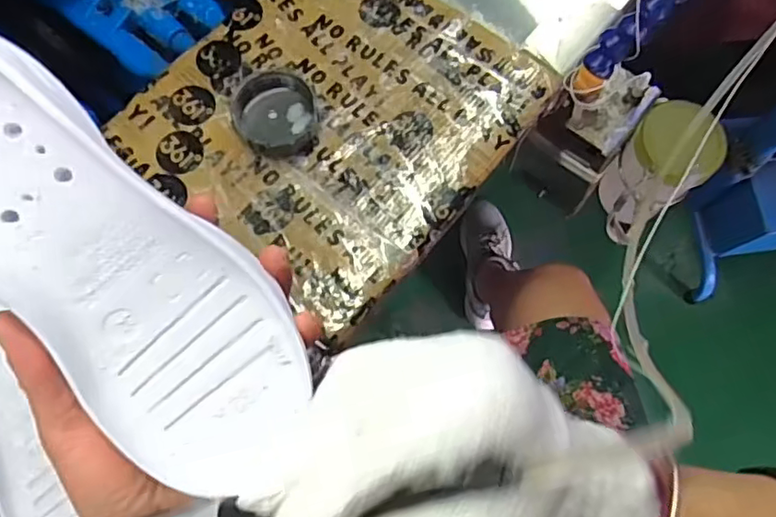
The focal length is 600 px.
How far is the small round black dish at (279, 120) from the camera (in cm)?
44.4
